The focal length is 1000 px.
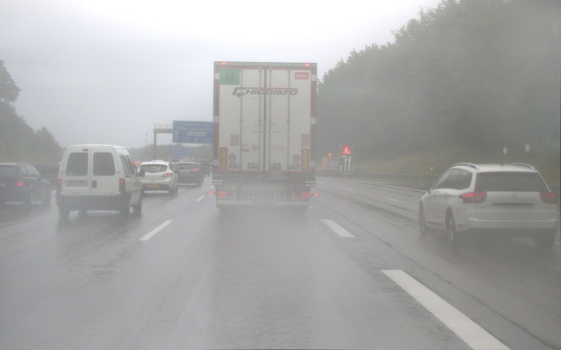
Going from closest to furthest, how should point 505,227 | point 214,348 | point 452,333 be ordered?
point 452,333, point 505,227, point 214,348

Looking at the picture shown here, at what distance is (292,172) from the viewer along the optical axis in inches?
982

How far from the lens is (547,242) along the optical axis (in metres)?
15.9

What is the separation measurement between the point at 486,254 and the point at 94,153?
12004 millimetres

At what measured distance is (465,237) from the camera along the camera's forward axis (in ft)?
53.0

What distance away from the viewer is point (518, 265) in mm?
15756

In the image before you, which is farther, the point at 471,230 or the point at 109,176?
the point at 109,176

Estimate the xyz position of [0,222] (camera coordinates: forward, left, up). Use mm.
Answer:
(29587, 8223, -1502)

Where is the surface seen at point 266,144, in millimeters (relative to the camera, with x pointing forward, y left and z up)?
(24923, 309, 658)

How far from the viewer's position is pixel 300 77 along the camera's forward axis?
24.9 meters

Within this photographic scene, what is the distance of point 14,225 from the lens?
29.6m

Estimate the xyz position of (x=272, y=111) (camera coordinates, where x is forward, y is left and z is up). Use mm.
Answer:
(24936, 149, 1494)

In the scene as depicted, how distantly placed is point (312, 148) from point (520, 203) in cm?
975

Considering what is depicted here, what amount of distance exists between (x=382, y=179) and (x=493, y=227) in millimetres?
9088

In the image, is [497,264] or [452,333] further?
[497,264]

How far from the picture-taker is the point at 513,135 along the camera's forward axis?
75566mm

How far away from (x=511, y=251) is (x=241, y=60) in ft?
35.8

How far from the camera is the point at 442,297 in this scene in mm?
11248

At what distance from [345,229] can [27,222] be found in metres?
12.1

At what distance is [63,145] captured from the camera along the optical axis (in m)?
24.8

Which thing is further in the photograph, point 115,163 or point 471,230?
point 115,163

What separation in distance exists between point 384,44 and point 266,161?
4.07m

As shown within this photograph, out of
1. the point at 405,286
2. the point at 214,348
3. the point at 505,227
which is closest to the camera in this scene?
the point at 405,286
